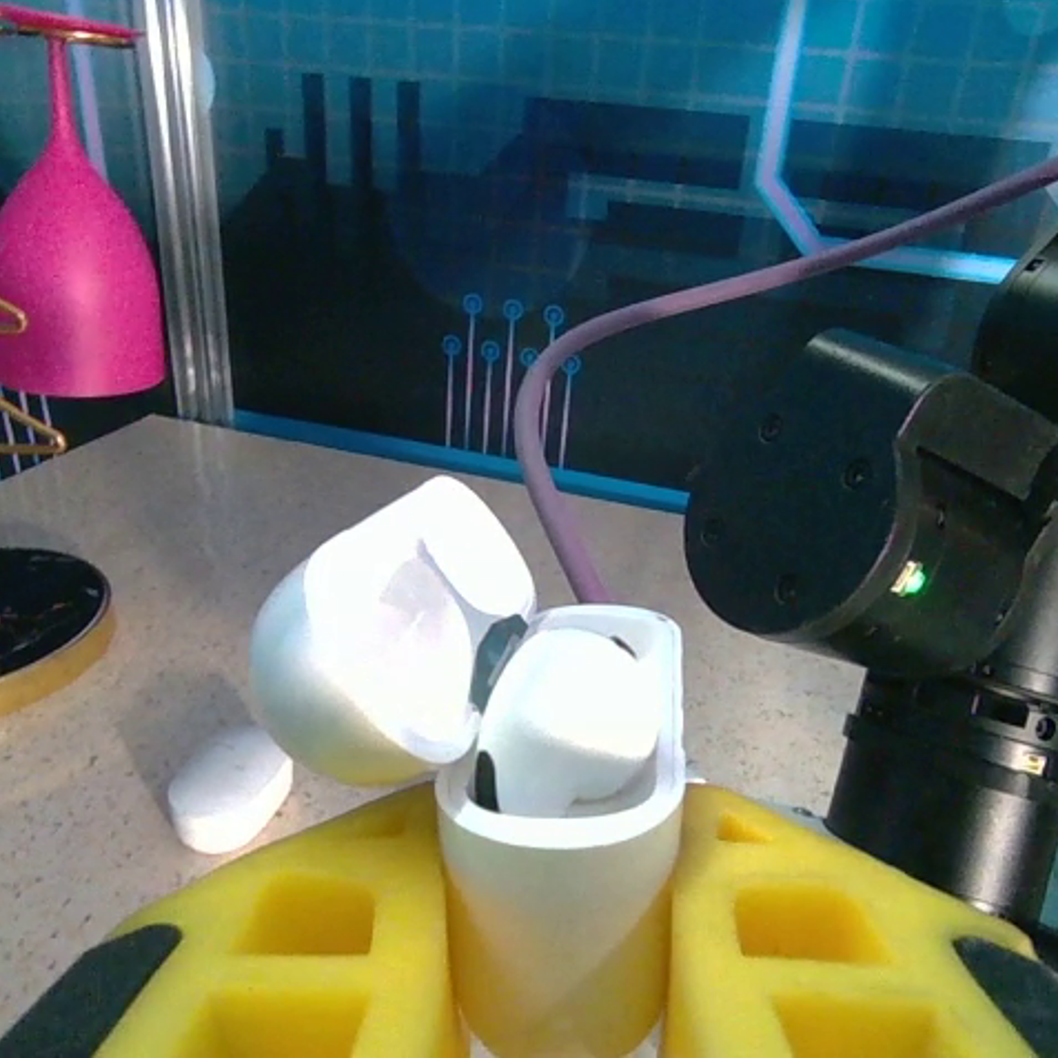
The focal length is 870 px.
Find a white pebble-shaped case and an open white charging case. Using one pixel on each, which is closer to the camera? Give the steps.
White pebble-shaped case: at (229, 786), depth ≈ 35.8 cm
Open white charging case: at (553, 903), depth ≈ 6.5 cm
Depths: 6.5 < 35.8
Answer: open white charging case
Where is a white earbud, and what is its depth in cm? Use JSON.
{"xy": [573, 721], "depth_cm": 7.1}
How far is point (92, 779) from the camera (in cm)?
39.0
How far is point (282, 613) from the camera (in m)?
0.068
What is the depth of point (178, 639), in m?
0.491
